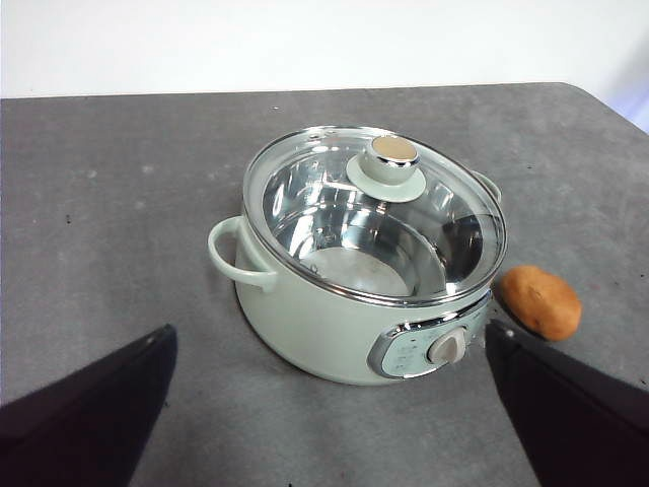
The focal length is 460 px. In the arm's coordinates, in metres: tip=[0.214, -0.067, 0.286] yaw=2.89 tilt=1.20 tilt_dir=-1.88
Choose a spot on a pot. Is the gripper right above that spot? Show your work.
Pot: at (335, 316)
Spot straight below the gripper: below the image
Offset right in the image ≈ 0.027 m
Offset up in the image ≈ 0.140 m
Image right, in the arm's axes = (cos(yaw), sin(yaw)) = (cos(2.89), sin(2.89)) = (-0.969, 0.249)
Image up, in the arm's axes = (-sin(yaw), cos(yaw)) = (-0.249, -0.969)
Move = offset right * image right + offset up * image up = 0.027 * (-0.969, 0.249) + 0.140 * (-0.249, -0.969) = (-0.061, -0.129) m
Goal = tip + move = (0.214, -0.067) + (-0.061, -0.129) = (0.153, -0.196) m
Length of the move = sqrt((-0.061)^2 + (-0.129)^2) = 0.143 m
Lined up (within 0.02 m)? 0.143 >= 0.02, so no
